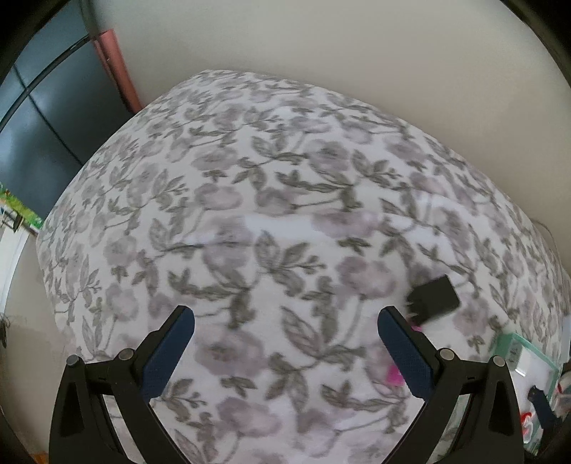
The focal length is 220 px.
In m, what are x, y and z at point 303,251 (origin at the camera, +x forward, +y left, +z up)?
(0.232, -0.020, -0.007)

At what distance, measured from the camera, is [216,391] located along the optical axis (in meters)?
0.177

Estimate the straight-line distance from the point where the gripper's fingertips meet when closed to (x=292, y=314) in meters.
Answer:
0.084

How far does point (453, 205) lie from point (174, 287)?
0.381m

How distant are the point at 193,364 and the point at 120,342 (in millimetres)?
109

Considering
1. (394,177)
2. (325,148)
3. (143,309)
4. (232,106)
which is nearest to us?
(143,309)

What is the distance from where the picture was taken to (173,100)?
1.303ft

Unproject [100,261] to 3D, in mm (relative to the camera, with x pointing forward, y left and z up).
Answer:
(239, 272, -24)

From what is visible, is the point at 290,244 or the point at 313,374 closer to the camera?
the point at 313,374

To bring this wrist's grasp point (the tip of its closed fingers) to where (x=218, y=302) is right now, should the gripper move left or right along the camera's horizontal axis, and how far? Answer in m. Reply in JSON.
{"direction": "left", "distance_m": 0.068}

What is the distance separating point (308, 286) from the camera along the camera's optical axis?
218 millimetres

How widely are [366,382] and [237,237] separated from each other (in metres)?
0.205

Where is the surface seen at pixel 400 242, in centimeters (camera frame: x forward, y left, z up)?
(22.9, -13.4, 0.4)

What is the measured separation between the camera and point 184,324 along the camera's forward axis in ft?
0.309

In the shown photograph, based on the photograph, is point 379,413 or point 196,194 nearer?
point 379,413

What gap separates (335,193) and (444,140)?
28.9 cm

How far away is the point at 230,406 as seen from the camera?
0.560 feet

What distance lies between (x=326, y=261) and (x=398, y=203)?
4.92 inches

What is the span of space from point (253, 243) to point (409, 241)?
18.0 cm

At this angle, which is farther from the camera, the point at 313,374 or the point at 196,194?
the point at 196,194

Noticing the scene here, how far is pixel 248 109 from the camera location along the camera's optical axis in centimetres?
34.5

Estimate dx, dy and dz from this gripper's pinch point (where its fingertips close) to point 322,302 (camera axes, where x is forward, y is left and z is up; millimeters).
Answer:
(80, -38, -22)

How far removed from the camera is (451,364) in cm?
5.4

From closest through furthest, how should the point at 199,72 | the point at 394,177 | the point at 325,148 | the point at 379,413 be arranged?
1. the point at 379,413
2. the point at 394,177
3. the point at 325,148
4. the point at 199,72

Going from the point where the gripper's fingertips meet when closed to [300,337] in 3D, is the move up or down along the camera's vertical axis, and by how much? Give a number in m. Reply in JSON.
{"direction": "down", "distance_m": 0.054}

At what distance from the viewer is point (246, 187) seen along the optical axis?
27.0cm

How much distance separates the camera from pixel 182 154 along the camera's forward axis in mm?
308
